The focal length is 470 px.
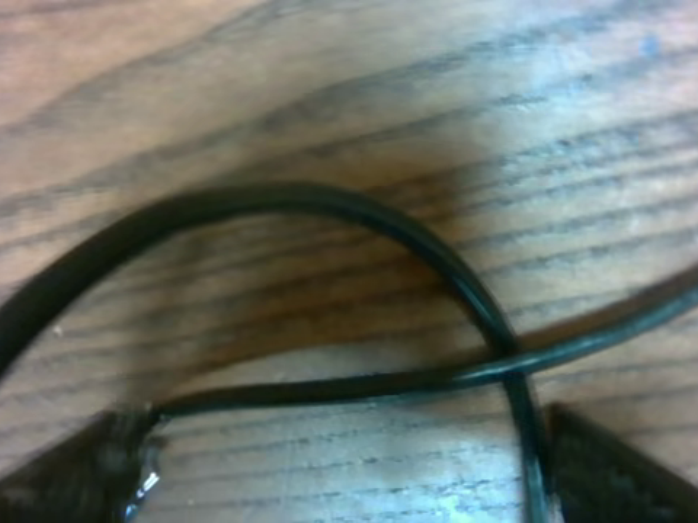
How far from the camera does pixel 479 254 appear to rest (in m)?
0.096

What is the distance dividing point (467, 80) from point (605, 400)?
0.235 feet

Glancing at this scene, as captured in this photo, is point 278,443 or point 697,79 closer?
point 697,79

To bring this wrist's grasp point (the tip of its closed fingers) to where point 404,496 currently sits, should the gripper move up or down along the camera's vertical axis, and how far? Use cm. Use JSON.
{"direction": "down", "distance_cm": 1.9}

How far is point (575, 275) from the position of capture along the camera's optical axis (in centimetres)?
9.4

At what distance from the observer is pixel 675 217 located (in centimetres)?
9.0

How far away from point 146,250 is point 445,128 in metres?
0.069

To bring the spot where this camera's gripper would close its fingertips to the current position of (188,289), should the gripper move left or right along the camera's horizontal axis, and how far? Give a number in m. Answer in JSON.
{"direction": "left", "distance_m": 0.036}

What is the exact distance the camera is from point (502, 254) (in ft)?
0.313

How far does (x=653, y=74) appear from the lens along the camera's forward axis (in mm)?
87

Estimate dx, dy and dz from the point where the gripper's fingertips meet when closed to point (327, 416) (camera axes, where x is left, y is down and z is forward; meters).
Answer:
(0.006, 0.000, 0.011)

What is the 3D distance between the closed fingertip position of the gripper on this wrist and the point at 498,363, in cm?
3.2

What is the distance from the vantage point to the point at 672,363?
9.5cm

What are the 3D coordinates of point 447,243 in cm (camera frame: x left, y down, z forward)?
(-2.0, -0.4, 9.6)

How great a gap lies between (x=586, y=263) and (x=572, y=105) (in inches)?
1.22

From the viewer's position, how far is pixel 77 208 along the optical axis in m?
0.105

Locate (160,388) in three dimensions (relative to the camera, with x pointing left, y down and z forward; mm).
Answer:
(43, 29, 109)

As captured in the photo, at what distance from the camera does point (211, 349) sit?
106mm

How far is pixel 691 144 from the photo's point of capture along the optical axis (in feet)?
0.288

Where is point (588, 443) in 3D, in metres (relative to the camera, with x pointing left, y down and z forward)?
(-0.040, 0.031, 0.079)

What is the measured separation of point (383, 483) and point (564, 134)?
84 mm

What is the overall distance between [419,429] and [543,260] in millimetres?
45

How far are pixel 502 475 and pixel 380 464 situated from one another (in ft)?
0.088
